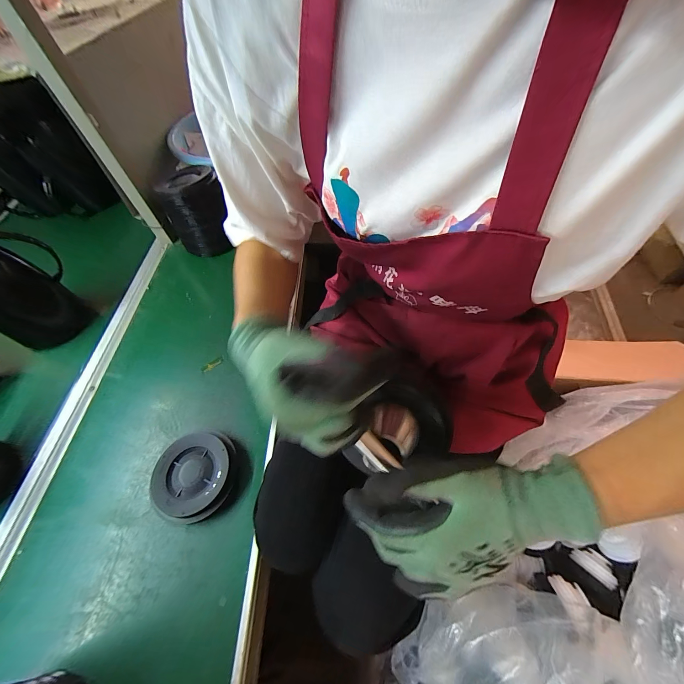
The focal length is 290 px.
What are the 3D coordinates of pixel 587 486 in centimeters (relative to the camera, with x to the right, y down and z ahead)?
(15.9, 9.3, 19.0)

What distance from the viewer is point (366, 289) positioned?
44.0 centimetres

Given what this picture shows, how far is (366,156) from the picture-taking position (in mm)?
214

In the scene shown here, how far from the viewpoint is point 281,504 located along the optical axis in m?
0.37

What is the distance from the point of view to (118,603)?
14.48 inches

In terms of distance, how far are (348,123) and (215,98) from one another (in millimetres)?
121

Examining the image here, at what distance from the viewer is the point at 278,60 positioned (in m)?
0.20

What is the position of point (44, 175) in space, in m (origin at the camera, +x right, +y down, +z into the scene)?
(-0.735, -0.411, 0.725)

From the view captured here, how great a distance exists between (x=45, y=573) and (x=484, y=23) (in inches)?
27.14

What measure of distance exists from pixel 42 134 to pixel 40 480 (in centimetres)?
85.5

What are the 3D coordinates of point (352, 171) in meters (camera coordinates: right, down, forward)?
(0.008, -0.131, 0.225)

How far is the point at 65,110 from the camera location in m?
0.50

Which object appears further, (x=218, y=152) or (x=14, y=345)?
(x=14, y=345)

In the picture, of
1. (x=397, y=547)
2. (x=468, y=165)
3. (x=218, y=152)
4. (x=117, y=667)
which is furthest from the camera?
(x=117, y=667)

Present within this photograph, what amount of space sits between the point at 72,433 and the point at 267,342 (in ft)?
1.60

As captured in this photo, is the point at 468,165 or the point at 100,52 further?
the point at 100,52

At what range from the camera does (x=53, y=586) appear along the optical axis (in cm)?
37.9

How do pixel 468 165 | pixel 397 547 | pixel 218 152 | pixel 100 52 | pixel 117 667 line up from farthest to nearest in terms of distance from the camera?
1. pixel 100 52
2. pixel 117 667
3. pixel 218 152
4. pixel 397 547
5. pixel 468 165

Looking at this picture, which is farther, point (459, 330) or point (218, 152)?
point (459, 330)

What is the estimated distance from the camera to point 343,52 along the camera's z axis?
0.603 feet

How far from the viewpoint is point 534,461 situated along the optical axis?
518mm

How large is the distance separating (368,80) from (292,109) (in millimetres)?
66

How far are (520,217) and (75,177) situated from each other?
1.10m
